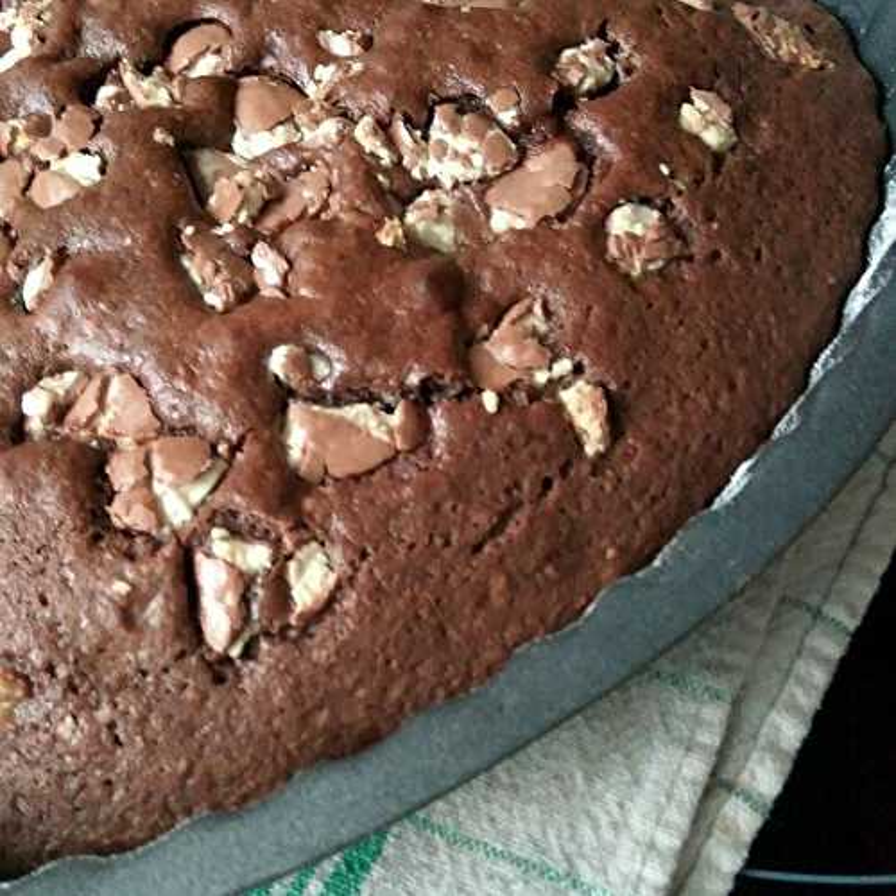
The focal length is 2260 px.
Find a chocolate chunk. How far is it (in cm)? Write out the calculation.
Location: (348, 438)
Edge pixels: (287, 445), (423, 430)
Apparent size = sqrt((423 - 287)**2 + (445 - 430)**2) = 137 px
True size ~ 2.6 cm
Distance = focal length * true size / apparent size = 2260 * 2.6 / 137 = 42.9 cm
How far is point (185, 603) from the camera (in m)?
0.423
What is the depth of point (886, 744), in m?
0.536
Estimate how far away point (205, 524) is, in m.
0.426
